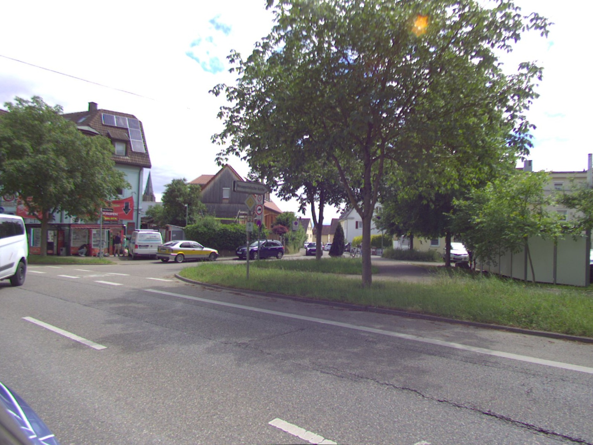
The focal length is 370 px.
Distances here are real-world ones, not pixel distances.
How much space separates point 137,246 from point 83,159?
618cm

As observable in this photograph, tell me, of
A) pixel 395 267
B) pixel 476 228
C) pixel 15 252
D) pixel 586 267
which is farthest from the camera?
pixel 395 267

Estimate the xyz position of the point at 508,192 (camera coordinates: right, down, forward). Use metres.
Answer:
(7.92, -1.08, 13.54)

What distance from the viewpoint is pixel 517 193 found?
13.5 metres

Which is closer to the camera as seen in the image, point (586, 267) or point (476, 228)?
point (586, 267)

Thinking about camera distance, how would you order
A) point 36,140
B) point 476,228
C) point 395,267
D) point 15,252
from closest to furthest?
1. point 15,252
2. point 476,228
3. point 395,267
4. point 36,140

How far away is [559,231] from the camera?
39.3 feet

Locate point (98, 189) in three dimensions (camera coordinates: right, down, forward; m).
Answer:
(-12.06, -1.96, 22.93)

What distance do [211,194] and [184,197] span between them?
331 inches

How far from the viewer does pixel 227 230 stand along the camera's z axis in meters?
28.9

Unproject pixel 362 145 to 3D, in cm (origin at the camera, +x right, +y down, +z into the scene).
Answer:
(185, -208, 1031)

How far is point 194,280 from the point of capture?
12693 mm

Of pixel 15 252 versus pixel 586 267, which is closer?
pixel 15 252

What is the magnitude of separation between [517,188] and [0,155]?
2473 cm

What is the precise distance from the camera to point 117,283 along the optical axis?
12.9 meters

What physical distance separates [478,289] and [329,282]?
13.9ft

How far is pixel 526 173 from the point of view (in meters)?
13.5

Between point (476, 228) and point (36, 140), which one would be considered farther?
point (36, 140)

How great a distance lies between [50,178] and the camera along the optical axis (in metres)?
20.3

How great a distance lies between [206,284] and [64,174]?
1451cm

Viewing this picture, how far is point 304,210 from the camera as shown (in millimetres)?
17773

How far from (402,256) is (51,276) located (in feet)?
74.9

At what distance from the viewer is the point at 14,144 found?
1999 centimetres
